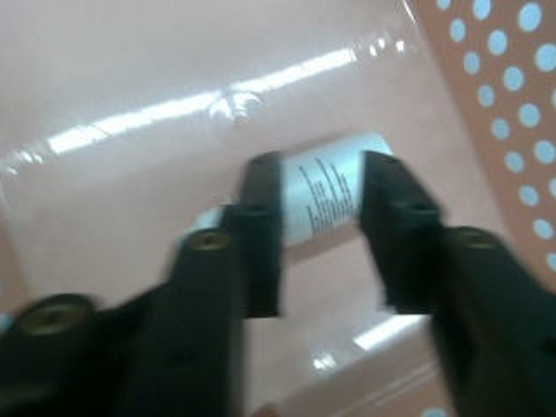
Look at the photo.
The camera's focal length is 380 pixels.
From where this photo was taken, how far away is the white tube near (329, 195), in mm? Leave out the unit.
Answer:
122
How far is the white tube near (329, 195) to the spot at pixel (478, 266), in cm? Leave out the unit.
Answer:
6.0
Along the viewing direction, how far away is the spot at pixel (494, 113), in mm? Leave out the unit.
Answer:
150
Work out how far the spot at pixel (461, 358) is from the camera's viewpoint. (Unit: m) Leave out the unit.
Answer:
0.069
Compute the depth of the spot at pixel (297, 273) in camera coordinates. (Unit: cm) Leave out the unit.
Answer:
15.8
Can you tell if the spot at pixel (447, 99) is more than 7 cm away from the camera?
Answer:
yes
